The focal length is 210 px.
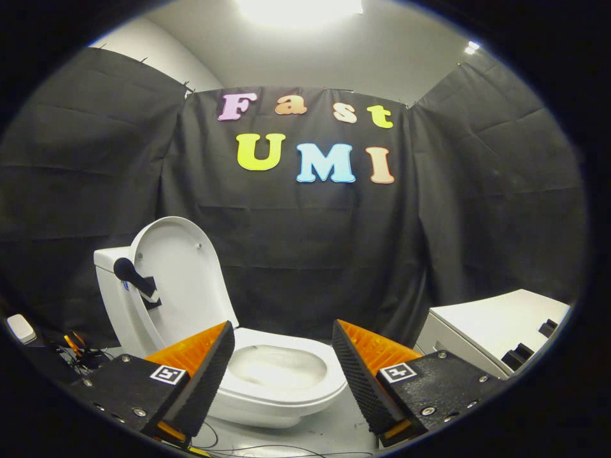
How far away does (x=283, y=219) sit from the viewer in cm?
115.9

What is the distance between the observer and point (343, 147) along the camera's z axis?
3.839 ft

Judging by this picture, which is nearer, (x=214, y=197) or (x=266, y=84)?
(x=214, y=197)

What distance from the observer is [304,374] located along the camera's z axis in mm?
359

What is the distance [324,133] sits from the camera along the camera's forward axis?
3.865ft

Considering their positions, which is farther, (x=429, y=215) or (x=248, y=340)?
(x=429, y=215)

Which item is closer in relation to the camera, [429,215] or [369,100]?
[429,215]

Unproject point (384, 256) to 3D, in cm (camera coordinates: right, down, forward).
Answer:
(47.4, 18.1, 114.9)

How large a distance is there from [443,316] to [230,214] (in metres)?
1.14

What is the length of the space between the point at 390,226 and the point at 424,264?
1.084 feet

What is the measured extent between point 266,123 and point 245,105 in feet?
0.85

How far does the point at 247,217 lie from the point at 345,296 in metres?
0.79

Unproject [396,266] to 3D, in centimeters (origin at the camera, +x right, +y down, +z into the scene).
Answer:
(54.9, 25.4, 112.0)

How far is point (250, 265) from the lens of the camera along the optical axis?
1.15 m

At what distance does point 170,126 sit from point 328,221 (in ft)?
4.25

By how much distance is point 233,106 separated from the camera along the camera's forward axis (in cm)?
113.8

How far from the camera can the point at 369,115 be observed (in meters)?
1.18

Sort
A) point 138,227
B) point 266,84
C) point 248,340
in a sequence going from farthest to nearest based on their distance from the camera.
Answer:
point 266,84 > point 138,227 > point 248,340

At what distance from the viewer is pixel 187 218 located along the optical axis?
1.08 meters

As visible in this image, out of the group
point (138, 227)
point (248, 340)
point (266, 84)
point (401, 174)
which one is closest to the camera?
point (248, 340)

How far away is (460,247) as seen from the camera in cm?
73.8

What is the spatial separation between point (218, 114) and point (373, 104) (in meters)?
1.13

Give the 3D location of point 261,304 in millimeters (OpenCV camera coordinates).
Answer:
(-262, 528, 1152)
